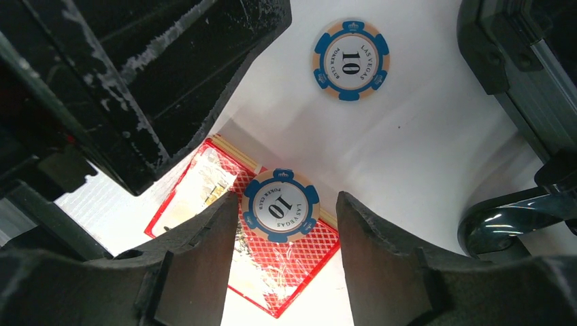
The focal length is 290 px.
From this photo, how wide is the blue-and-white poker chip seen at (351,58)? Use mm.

40

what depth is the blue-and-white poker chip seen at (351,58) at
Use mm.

152

